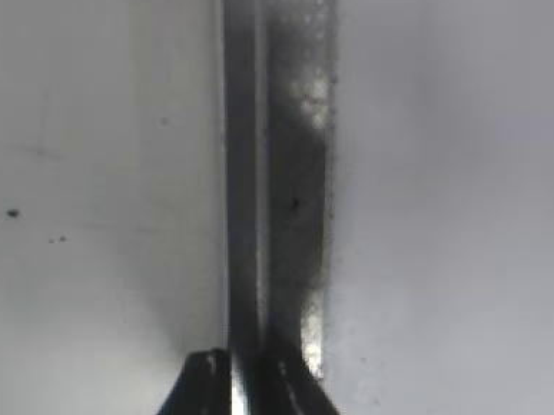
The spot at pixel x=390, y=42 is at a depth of 0.107 meters.
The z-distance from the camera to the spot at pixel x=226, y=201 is 0.113 meters.
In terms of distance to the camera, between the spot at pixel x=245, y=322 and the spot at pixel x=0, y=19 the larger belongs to the spot at pixel x=245, y=322.
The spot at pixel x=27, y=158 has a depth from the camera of 0.108 meters.
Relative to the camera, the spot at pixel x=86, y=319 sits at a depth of 0.119 meters.
